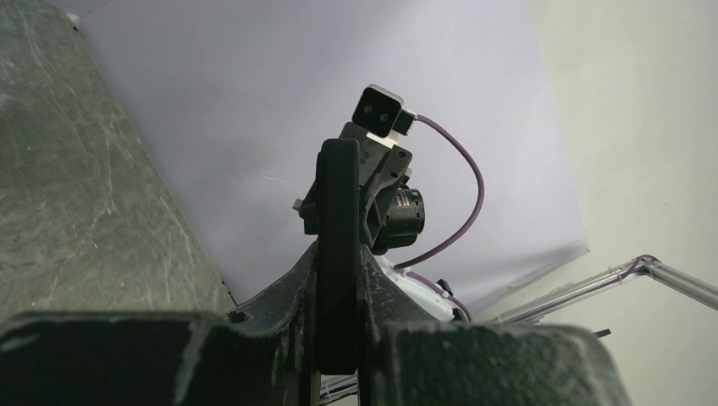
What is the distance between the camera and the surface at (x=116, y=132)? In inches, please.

About 27.1 in

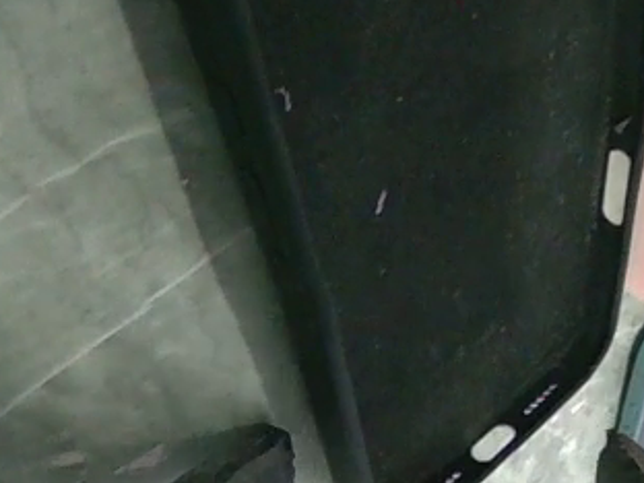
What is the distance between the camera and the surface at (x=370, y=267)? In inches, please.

About 5.5 in

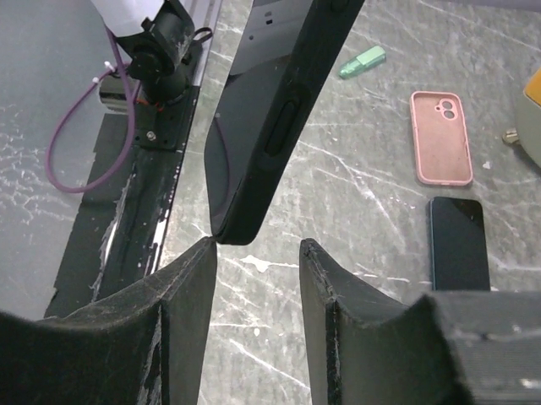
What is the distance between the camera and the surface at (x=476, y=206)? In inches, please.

About 19.4 in

